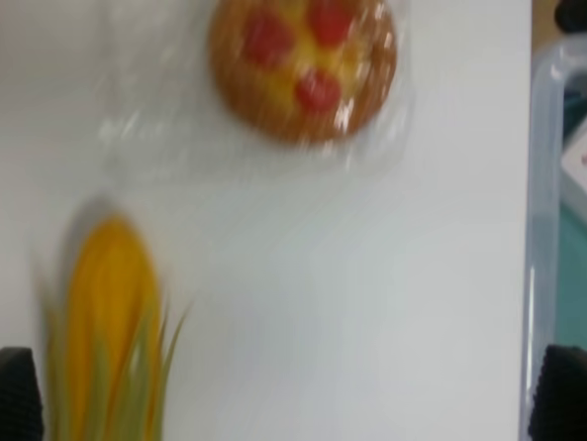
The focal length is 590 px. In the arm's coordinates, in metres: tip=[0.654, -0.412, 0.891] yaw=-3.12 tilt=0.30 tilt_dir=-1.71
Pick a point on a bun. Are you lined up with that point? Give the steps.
Bun: at (304, 61)
Spot straight below the gripper: (270, 279)
Error right in the image ≈ 0.014 m
Error up in the image ≈ 0.090 m
Image right, in the arm's axes = (cos(yaw), sin(yaw)) = (cos(-3.12), sin(-3.12)) = (-1.000, -0.022)
Image up, in the arm's axes = (-sin(yaw), cos(yaw)) = (0.022, -1.000)
Move = error right * image right + error up * image up = 0.014 * (-1.000, -0.022) + 0.090 * (0.022, -1.000) = (-0.012, -0.090) m
New position = tip + move = (0.654, -0.412) + (-0.012, -0.090) = (0.642, -0.502) m
Distance to move = sqrt((-0.012)^2 + (-0.090)^2) = 0.091 m
Lined up (within 0.02 m)? 0.091 >= 0.02, so no
